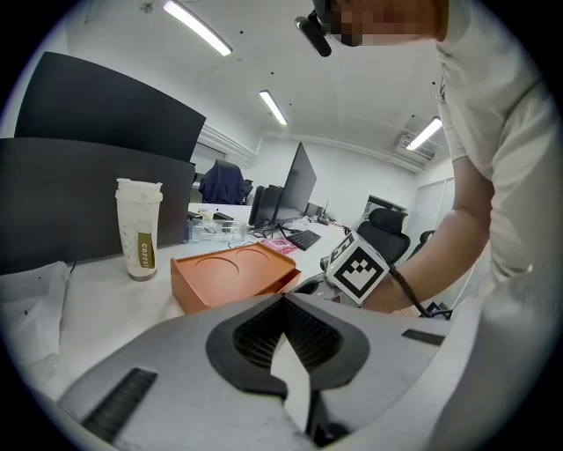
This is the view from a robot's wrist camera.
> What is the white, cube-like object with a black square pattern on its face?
a fiducial marker cube
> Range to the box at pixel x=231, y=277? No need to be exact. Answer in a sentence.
The distance from the camera to the box at pixel x=231, y=277 is 0.2m.
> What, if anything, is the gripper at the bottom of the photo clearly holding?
nothing clearly visible
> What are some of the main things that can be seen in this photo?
cup, orange tray, monitors, keyboard, office chairs, person
